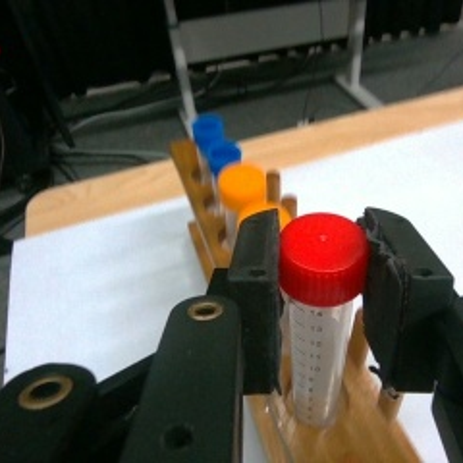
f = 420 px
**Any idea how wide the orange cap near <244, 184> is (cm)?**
2.0 cm

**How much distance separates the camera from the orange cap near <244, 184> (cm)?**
Its depth is about 17.8 cm.

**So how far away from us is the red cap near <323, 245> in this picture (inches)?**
3.5 in, roughly.

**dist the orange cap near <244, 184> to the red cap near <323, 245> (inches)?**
approx 3.8 in

